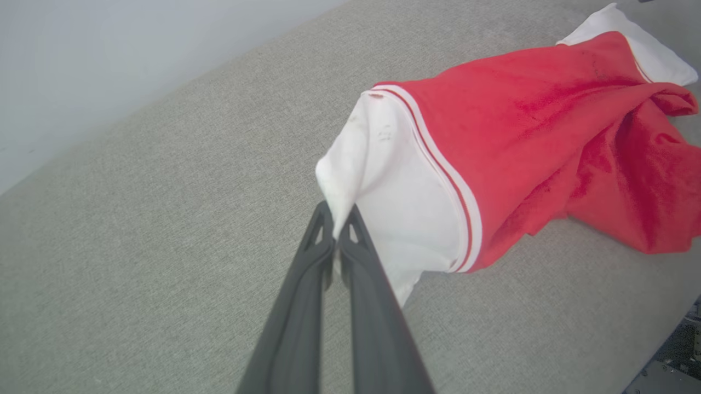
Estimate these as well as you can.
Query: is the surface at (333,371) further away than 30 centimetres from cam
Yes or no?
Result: no
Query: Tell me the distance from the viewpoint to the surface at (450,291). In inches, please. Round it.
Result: 8
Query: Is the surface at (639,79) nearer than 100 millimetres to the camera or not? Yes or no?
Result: no
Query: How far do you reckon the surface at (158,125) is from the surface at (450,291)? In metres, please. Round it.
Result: 0.35
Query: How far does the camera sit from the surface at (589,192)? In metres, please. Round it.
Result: 0.22
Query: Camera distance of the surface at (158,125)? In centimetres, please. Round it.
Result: 30
